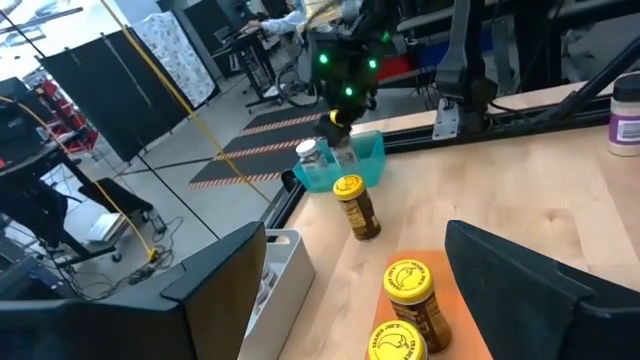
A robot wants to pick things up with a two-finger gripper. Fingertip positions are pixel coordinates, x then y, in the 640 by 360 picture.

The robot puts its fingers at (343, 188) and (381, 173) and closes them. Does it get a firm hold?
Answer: No

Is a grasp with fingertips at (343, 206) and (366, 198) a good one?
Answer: No

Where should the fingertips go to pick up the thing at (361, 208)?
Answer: [[333, 206], [373, 189]]

